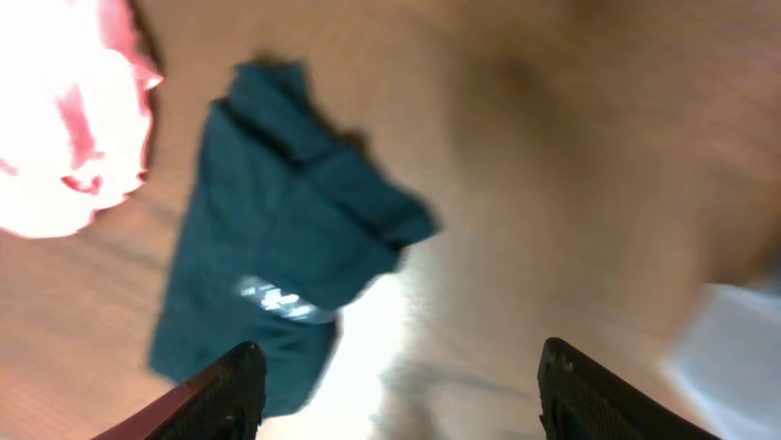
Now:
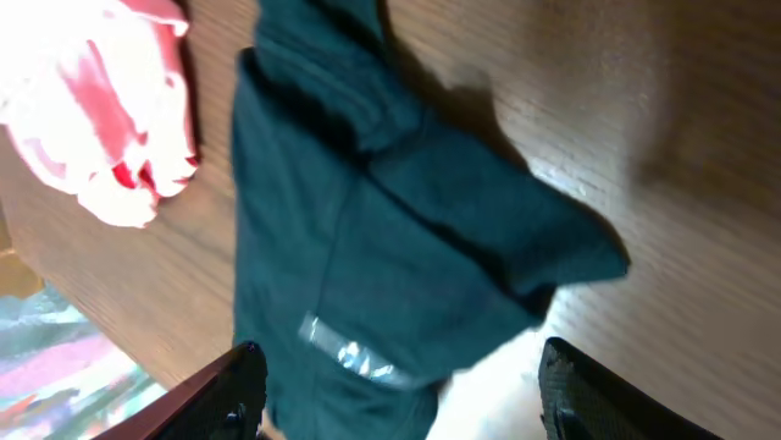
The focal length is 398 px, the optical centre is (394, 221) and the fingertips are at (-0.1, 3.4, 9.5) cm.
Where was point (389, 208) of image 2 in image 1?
[315, 192]
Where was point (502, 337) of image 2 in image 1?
[376, 271]
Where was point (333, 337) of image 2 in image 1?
[264, 288]
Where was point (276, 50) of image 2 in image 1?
[244, 99]
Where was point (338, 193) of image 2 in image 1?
[282, 183]
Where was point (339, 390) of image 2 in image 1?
[263, 334]
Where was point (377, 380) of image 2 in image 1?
[295, 318]
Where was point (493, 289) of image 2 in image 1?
[372, 241]
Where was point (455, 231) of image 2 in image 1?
[351, 208]
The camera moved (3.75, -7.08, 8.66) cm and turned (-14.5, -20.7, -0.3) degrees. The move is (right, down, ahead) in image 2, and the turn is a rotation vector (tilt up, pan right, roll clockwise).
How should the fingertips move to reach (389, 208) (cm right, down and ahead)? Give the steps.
Same point in image 1: (315, 192)
Lens distortion: small
With the camera's turn undone = (315, 192) rotated by (14.5, 20.7, 0.3) degrees = (461, 86)
Parallax in y = 86 − 208 = -122 px
Pixels from centre = 86 − 221 = -135 px
Depth = (focal length × move down − pixels from centre × move ahead) / parallax = (398 × (-7.08) − (-135) × 8.66) / (-122) = (-2817.84 − (-1169.1)) / (-122) = -1648.74 / (-122) = 13.5 cm
Right of the camera = (x − centre x) × depth / focal length = (389 − 394) × 13.5 / 398 = -0.2 cm
Down from the camera = (y − centre y) × depth / focal length = (208 − 221) × 13.5 / 398 = -0.4 cm
Offset = (right, down, depth) − fingertips = (-0.2, -0.4, 13.5) − (-0.1, 3.4, 9.5) = (-0.1, -3.8, 4.0) cm
Between the fingers? no
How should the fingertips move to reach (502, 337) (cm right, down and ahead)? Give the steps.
Same point in image 1: (376, 271)
Lens distortion: small
With the camera's turn undone = (376, 271) rotated by (14.5, 20.7, 0.3) degrees = (525, 169)
Parallax in y = 169 − 337 = -168 px
Pixels from centre = 169 − 221 = -52 px
Depth = (focal length × move down − pixels from centre × move ahead) / parallax = (398 × (-7.08) − (-52) × 8.66) / (-168) = (-2817.84 − (-450.32)) / (-168) = -2367.52 / (-168) = 14.1 cm
Right of the camera = (x − centre x) × depth / focal length = (502 − 394) × 14.1 / 398 = 3.8 cm
Down from the camera = (y − centre y) × depth / focal length = (337 − 221) × 14.1 / 398 = 4.1 cm
Offset = (right, down, depth) − fingertips = (3.8, 4.1, 14.1) − (-0.1, 3.4, 9.5) = (3.9, 0.7, 4.6) cm
Between the fingers? no
